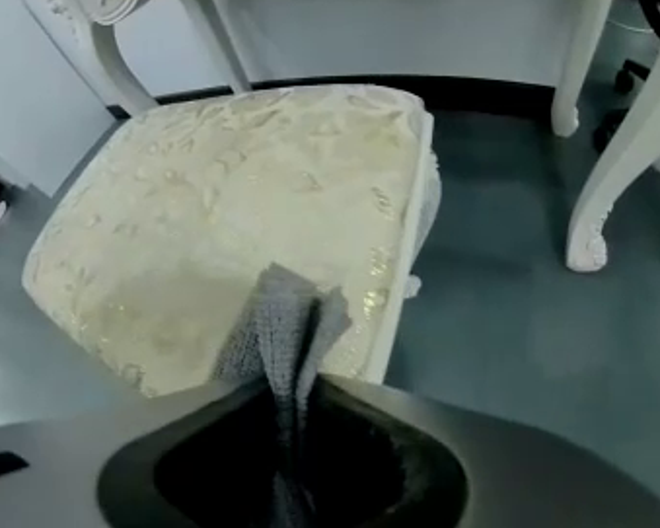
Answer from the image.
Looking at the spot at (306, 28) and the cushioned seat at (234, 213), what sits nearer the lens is the cushioned seat at (234, 213).
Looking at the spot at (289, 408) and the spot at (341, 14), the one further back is the spot at (341, 14).
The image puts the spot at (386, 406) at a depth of 0.084 meters.
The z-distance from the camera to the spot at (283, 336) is 0.104 meters.
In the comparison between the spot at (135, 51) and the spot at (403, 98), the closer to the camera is the spot at (403, 98).
